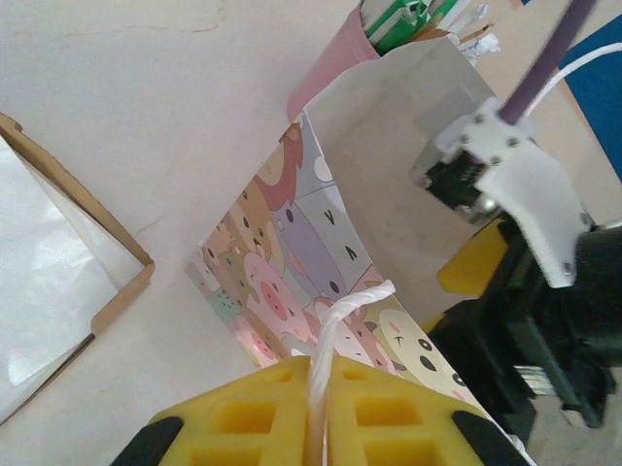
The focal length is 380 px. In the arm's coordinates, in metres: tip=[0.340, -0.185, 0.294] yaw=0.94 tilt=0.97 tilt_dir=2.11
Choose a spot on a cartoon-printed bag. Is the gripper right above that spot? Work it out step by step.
Cartoon-printed bag: at (333, 218)
Where the gripper would land: (154, 392)
Error right in the picture ≈ 0.023 m
Error up in the picture ≈ 0.059 m
Picture right, in the arm's axes = (cos(yaw), sin(yaw)) = (cos(0.94), sin(0.94)) = (0.590, 0.808)
Picture up, in the arm's axes = (-sin(yaw), cos(yaw)) = (-0.808, 0.590)
Move = error right × picture right + error up × picture up = 0.023 × (0.590, 0.808) + 0.059 × (-0.808, 0.590) = (-0.034, 0.053) m
Target = tip + move = (0.340, -0.185) + (-0.034, 0.053) = (0.306, -0.132) m
Length of the move = √((-0.034)² + 0.053²) = 0.063 m
Lined up (within 0.02 m)? 0.063 ≥ 0.02, so no
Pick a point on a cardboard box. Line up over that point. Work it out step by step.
Cardboard box: at (33, 152)
Where the gripper would land: (154, 392)
Error right in the picture ≈ -0.122 m
Error up in the picture ≈ 0.169 m
Picture right, in the arm's axes = (cos(yaw), sin(yaw)) = (cos(0.94), sin(0.94)) = (0.590, 0.808)
Picture up, in the arm's axes = (-sin(yaw), cos(yaw)) = (-0.808, 0.590)
Move = error right × picture right + error up × picture up = -0.122 × (0.590, 0.808) + 0.169 × (-0.808, 0.590) = (-0.209, 0.001) m
Target = tip + move = (0.340, -0.185) + (-0.209, 0.001) = (0.131, -0.184) m
Length of the move = √((-0.209)² + 0.001²) = 0.209 m
Already lined up (within 0.02 m)? 0.209 ≥ 0.02, so no
